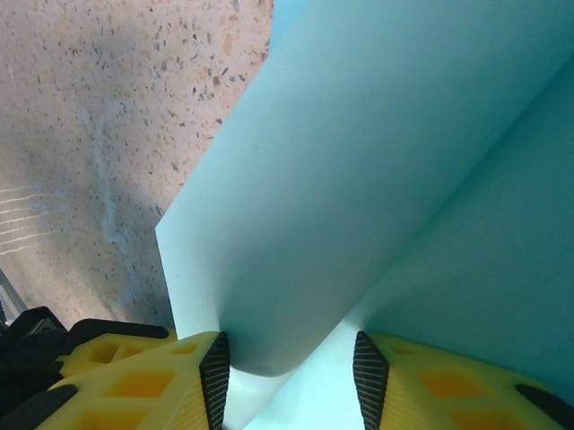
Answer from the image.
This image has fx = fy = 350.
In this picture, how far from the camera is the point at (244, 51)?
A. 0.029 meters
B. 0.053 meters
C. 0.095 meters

C

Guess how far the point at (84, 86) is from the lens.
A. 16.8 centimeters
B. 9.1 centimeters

A

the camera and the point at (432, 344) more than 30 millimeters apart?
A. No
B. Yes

B

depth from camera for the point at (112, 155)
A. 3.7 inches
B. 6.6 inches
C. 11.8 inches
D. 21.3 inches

B

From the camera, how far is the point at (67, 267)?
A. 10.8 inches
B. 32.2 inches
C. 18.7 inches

A

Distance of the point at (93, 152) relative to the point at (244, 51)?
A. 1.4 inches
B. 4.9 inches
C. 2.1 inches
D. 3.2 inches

B

